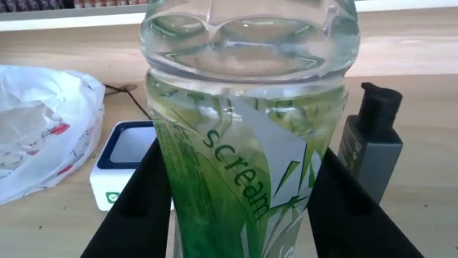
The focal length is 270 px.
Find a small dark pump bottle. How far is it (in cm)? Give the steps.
Pixel: (372, 138)
Opposite edges: (343, 132), (400, 151)
Span in pixels = √((400 - 343)² + (151 - 132)²) = 60 px
Real span ≈ 5.9 cm
Distance = focal length × real span / span in pixels = 270 × 5.9 / 60 = 26.6 cm
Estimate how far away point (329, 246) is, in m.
0.087
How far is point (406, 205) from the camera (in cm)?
31.7
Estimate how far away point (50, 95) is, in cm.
53.6
